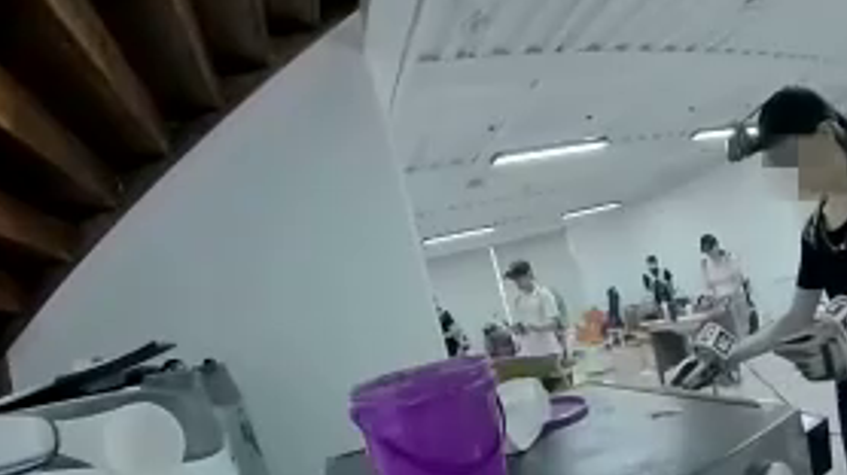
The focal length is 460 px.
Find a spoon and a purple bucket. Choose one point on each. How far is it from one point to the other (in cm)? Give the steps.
Spoon: at (117, 439), depth ≈ 22.4 cm
Purple bucket: at (428, 439), depth ≈ 43.9 cm
Offset in the image plane ≈ 18.9 cm
Depth offset = 43.9 − 22.4 = 21.5 cm
Total distance = √(offset in the image plane² + depth offset²) = √(18.9² + 21.5²) = 28.6 cm
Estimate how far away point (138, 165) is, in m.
1.613
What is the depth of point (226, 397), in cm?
130.4
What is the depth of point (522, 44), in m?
2.641
